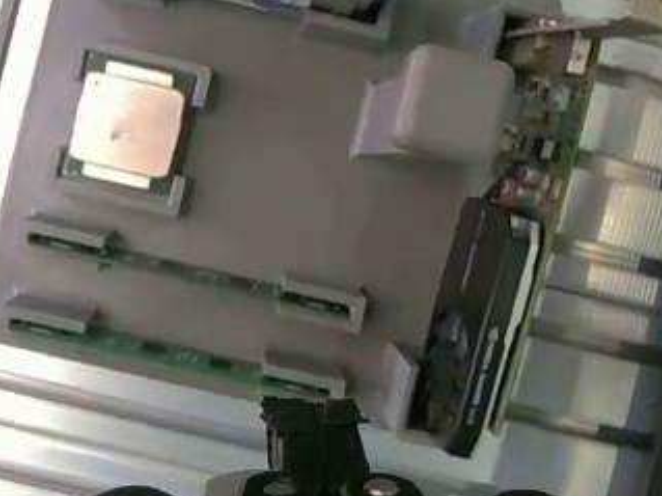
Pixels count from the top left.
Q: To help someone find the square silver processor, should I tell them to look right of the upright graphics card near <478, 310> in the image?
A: no
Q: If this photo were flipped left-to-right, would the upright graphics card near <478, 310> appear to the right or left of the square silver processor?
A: left
